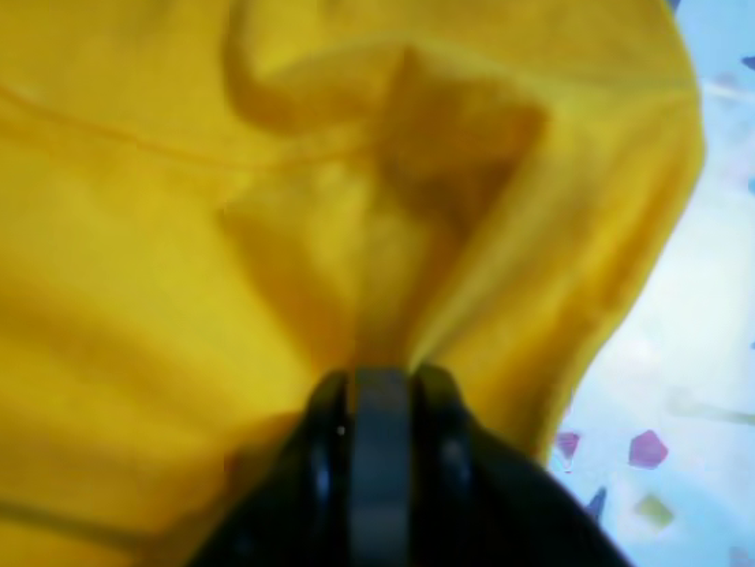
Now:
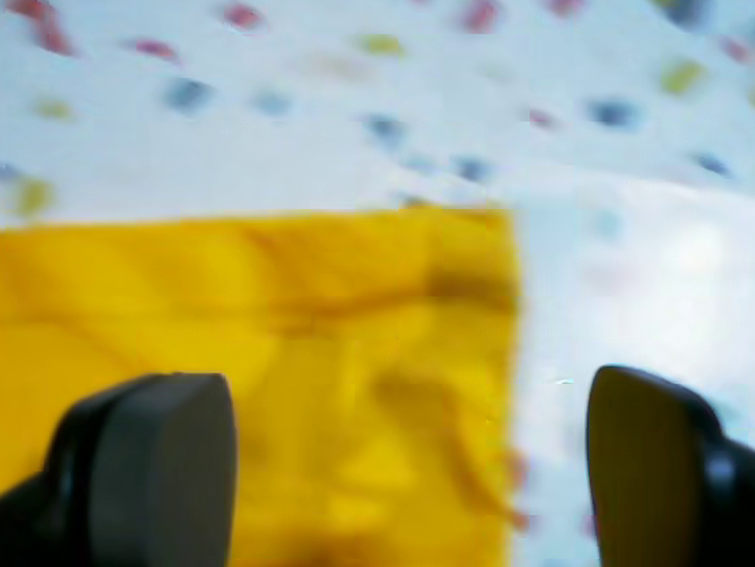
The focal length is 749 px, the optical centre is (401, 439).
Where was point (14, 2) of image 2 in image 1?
out of view
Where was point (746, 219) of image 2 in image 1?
out of view
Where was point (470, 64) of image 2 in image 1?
out of view
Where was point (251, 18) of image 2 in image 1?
out of view
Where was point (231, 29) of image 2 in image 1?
out of view
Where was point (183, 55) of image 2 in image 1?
out of view
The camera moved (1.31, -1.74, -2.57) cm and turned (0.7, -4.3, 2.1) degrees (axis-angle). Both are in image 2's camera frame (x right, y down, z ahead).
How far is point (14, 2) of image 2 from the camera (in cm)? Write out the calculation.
Same point in image 1: out of view, so can't triangulate
Estimated depth: about 17.9 cm
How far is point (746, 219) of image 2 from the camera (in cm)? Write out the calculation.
Same point in image 1: out of view, so can't triangulate
Estimated depth: about 19.2 cm
